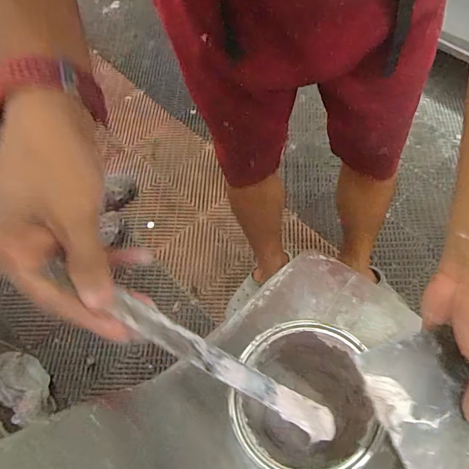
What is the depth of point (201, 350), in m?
0.319
